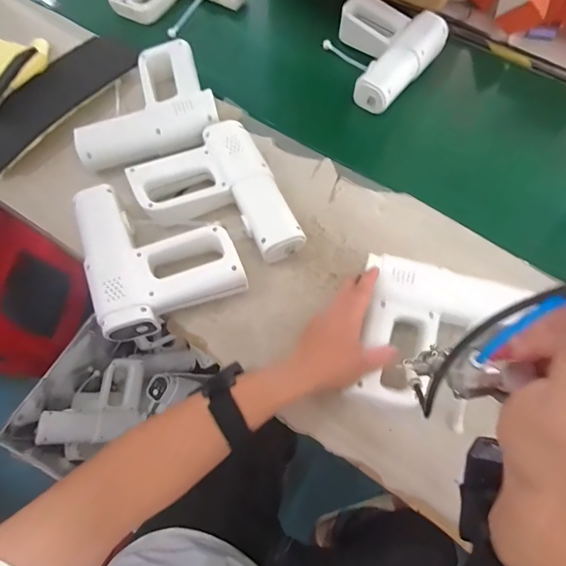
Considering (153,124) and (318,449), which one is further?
(318,449)

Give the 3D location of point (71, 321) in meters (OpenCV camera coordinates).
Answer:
(-0.604, 0.111, 1.084)

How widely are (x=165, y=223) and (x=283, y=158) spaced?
20.8 cm

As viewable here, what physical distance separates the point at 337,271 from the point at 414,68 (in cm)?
39.1

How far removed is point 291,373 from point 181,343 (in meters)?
0.711

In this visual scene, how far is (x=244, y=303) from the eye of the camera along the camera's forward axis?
1.666 feet

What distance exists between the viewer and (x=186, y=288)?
1.543 ft

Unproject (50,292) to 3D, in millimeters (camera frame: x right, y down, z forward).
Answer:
(-587, 25, 961)

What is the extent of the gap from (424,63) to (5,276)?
0.968 metres

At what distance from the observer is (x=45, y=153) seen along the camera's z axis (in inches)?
23.60

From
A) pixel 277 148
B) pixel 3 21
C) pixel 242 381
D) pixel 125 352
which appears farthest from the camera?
pixel 125 352

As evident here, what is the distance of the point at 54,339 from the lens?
3.546ft

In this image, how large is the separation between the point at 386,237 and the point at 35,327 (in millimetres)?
949

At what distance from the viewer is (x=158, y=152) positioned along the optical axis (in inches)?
22.16

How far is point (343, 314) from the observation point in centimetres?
42.3

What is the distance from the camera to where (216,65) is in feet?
2.272

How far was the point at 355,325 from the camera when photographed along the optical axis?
16.41 inches

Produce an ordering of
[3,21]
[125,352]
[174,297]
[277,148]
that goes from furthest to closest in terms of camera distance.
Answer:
[125,352] > [3,21] > [277,148] > [174,297]

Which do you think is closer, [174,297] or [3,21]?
[174,297]

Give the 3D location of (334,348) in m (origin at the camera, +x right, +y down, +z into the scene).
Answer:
(0.055, 0.070, 0.410)

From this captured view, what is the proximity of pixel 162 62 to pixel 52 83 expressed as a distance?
233 mm

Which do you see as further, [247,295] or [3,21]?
[3,21]

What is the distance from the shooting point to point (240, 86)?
0.686m
